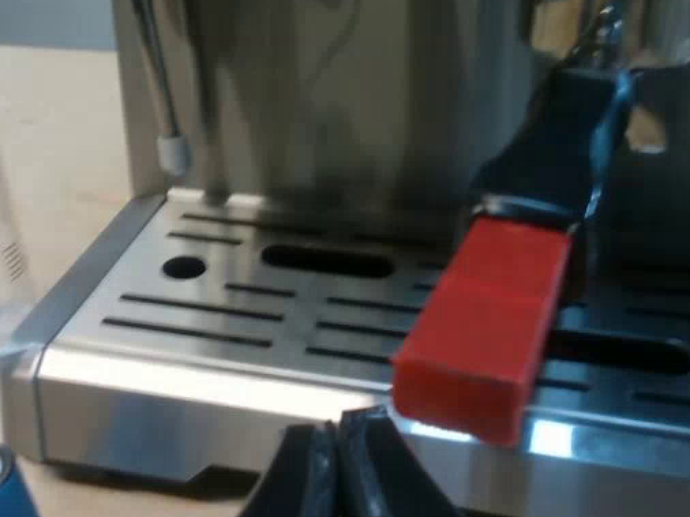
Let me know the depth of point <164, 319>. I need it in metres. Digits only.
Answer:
0.312
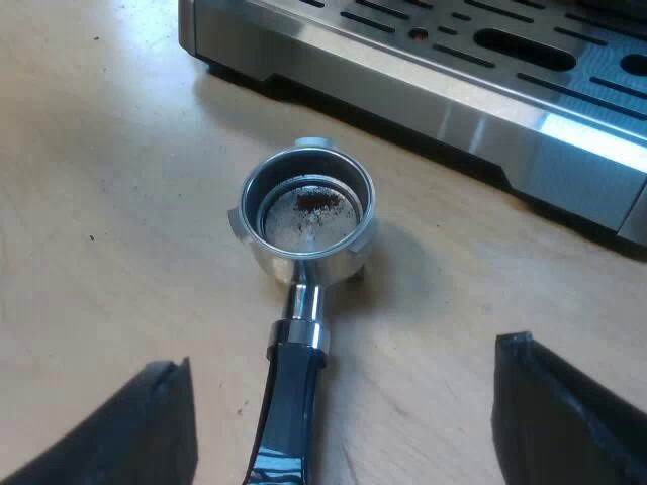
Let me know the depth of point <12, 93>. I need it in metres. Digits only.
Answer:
0.424
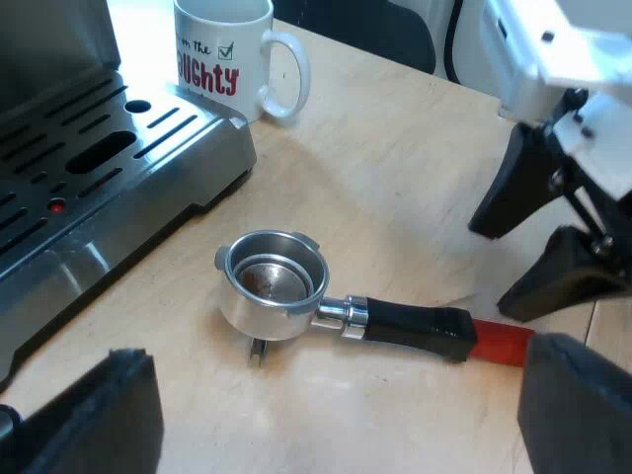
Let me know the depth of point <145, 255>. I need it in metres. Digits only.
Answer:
0.414
